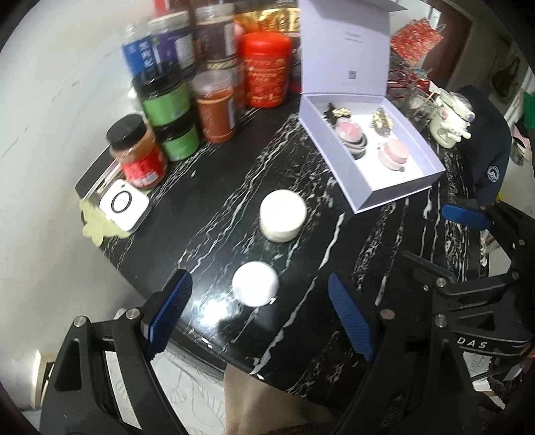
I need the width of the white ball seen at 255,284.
It measures about 49 mm.

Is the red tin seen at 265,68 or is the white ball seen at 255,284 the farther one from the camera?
Farther: the red tin

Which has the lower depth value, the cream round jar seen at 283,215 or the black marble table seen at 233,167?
The cream round jar is closer.

